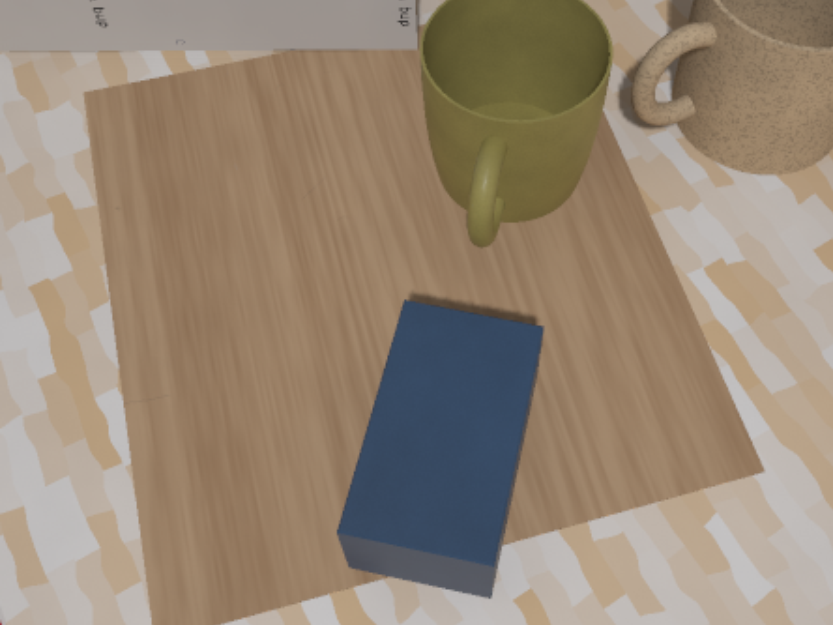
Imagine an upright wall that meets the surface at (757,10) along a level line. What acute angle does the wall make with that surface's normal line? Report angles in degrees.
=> 89
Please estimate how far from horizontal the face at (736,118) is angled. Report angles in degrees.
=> 89
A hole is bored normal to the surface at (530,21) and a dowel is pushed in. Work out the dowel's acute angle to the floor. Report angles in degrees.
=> 1
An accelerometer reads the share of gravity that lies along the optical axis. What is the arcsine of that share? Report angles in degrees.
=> 60
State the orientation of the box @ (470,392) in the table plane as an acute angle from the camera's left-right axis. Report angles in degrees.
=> 76
